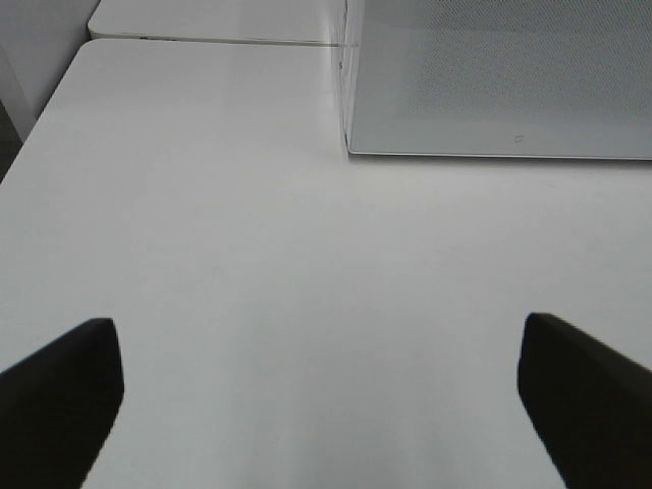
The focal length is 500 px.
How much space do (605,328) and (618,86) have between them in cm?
22.2

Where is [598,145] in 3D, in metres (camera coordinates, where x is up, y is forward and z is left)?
(0.078, 0.515, -0.279)

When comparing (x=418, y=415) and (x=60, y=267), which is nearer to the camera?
(x=418, y=415)

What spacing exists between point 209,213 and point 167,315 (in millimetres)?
113

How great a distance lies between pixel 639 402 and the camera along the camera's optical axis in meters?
0.082

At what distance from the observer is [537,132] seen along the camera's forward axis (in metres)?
0.504

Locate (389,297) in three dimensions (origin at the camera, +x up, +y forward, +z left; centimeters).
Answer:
(-6.3, 42.1, -5.5)

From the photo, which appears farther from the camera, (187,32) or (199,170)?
(187,32)

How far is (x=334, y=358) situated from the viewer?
1.260ft

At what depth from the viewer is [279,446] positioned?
0.340 metres

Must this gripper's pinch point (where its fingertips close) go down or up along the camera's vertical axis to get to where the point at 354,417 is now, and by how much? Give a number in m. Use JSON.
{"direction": "down", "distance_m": 0.105}

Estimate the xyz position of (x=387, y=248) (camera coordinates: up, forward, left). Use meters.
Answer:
(-0.023, 0.456, -0.058)

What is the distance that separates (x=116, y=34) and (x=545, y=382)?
0.733m

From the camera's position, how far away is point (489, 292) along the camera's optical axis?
427 mm

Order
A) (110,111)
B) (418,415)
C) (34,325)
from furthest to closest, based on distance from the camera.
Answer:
(110,111)
(34,325)
(418,415)

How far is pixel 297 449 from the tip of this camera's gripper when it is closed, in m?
0.250

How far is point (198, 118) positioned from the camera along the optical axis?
1.888 ft

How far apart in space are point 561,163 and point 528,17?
18.0 cm

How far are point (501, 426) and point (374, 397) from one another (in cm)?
9.0

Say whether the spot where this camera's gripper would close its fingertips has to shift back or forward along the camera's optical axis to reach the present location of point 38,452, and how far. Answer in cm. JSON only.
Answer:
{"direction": "back", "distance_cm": 3.3}

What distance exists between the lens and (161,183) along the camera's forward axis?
0.505m

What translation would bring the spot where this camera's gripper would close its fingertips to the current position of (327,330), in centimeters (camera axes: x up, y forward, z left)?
(-5.4, 27.9, -0.3)

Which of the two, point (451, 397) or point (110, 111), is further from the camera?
point (110, 111)

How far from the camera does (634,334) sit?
40.4cm

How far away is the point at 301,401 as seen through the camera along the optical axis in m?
0.361

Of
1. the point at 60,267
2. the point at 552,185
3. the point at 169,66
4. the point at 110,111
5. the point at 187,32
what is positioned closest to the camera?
the point at 60,267

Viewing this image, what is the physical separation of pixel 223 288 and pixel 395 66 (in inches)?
9.61
